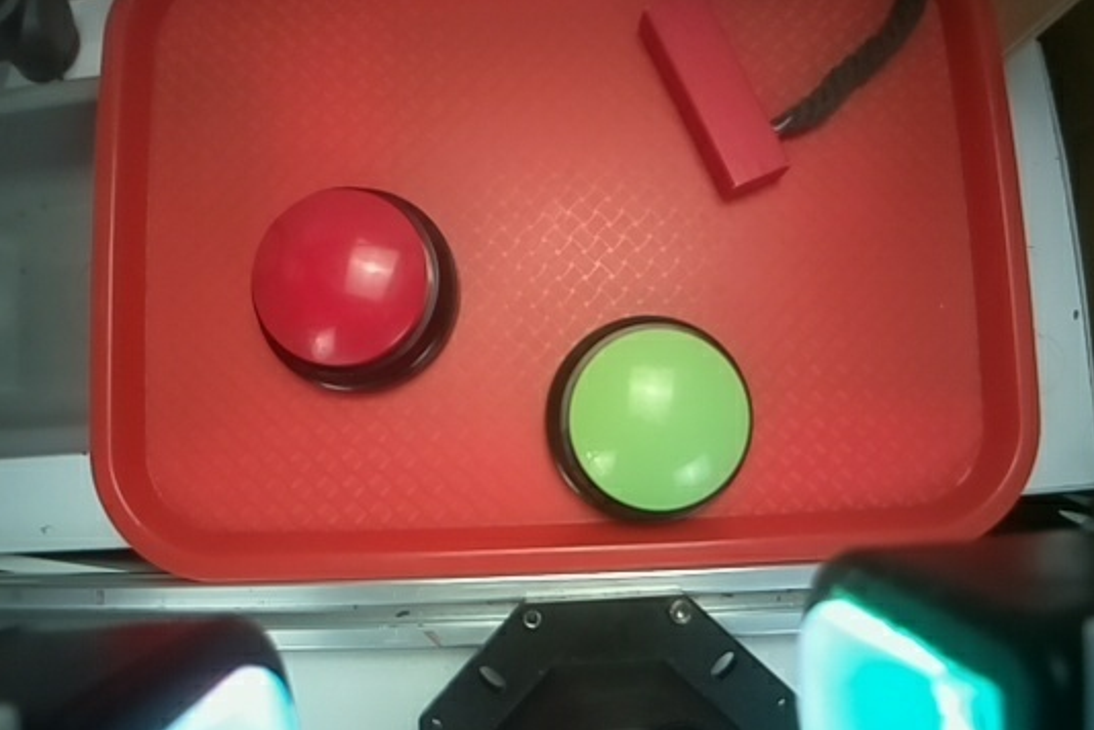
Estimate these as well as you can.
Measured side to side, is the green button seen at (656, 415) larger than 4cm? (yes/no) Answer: Yes.
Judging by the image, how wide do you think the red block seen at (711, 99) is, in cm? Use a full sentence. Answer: A gripper closing on the red block seen at (711, 99) needs an opening of about 3.3cm.
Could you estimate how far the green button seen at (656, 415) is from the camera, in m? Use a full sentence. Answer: Looking through the camera, the green button seen at (656, 415) is about 0.262m away.
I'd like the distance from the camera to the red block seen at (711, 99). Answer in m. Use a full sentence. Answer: The distance between the lens and the red block seen at (711, 99) is 0.286m.
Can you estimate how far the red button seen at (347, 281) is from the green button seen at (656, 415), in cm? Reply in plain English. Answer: Straight-line distance, the green button seen at (656, 415) to the red button seen at (347, 281): 13.1cm.
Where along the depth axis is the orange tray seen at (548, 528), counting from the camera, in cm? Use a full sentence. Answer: The orange tray seen at (548, 528) has a depth from the camera of 29.3cm.
